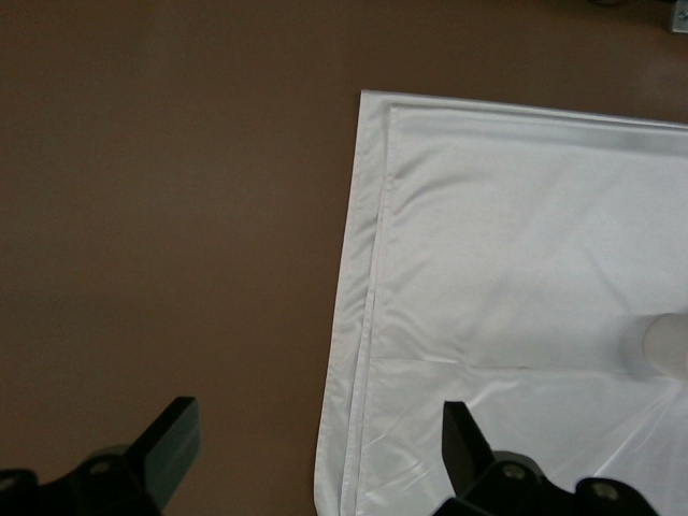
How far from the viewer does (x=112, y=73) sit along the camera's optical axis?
22.89 inches

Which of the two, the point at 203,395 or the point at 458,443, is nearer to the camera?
the point at 458,443

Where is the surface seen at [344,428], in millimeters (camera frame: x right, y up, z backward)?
(-4, -241, -604)

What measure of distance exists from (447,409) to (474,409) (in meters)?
0.503

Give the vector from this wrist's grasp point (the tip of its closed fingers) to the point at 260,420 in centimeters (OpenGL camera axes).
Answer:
(-11.7, -17.0, -44.6)

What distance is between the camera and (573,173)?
1.866 ft

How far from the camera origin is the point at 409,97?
1.866ft

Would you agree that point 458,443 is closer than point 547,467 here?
Yes

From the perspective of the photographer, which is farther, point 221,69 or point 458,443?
point 221,69

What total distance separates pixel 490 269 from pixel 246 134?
39.0cm

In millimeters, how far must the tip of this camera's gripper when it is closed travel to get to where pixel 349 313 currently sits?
429

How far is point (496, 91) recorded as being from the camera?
56.6 cm

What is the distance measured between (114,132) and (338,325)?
41.9 centimetres

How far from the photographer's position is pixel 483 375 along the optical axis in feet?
1.944

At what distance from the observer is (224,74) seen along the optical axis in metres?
0.577

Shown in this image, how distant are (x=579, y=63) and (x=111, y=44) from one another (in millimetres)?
648

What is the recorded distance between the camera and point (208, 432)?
61.4 cm

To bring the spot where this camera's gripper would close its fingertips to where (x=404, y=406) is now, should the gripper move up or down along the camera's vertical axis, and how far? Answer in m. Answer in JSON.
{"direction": "down", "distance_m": 0.145}

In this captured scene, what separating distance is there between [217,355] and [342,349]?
7.17 inches

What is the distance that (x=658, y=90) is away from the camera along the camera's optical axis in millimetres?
559

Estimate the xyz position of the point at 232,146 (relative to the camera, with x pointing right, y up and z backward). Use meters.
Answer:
(-0.161, 0.163, -0.584)

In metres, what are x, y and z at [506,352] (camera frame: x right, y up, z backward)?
(0.226, -0.127, -0.589)

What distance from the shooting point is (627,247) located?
57.4 cm

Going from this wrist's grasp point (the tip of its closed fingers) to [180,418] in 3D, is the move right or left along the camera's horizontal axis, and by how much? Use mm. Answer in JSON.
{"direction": "left", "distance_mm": 44}

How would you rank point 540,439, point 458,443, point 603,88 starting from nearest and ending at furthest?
point 458,443, point 603,88, point 540,439

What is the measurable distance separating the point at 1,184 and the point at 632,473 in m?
1.003

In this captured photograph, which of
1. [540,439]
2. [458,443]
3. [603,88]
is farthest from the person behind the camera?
[540,439]
